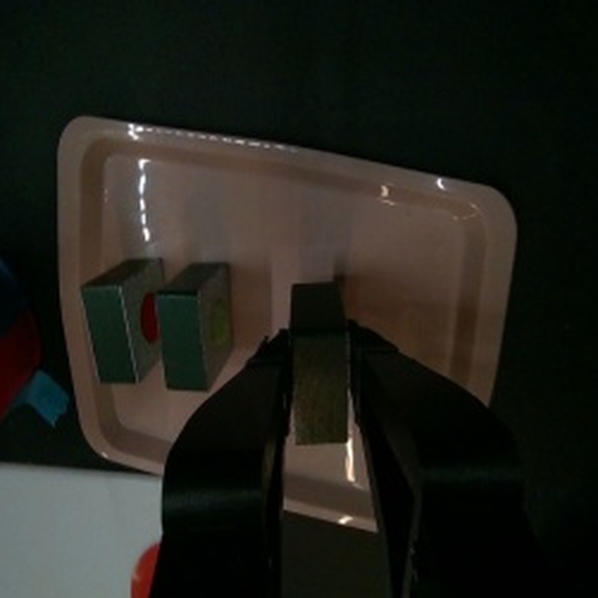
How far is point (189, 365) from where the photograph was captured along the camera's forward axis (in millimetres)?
160

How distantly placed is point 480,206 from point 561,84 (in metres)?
0.045

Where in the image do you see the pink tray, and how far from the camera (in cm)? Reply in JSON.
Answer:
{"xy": [446, 234], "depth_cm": 16.6}

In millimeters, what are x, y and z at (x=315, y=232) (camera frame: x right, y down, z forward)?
(8, -23, 174)

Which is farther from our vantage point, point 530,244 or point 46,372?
point 46,372

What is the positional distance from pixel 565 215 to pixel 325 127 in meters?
0.107

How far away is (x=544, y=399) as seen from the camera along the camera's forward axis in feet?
0.590

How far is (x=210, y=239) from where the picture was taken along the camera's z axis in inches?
7.18

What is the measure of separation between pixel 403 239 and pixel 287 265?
0.055 m

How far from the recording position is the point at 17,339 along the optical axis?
196 millimetres

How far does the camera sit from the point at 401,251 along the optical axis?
17.1 centimetres

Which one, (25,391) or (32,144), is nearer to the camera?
(32,144)

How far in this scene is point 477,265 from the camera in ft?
0.533

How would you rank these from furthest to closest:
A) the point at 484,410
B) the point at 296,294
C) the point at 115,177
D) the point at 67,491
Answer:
the point at 67,491, the point at 115,177, the point at 296,294, the point at 484,410

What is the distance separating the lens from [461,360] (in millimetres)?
176

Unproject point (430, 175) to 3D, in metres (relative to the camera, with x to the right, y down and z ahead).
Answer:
(0.055, -0.039, 0.155)

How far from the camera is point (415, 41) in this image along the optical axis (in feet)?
0.490

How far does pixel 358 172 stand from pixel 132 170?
10.8 centimetres
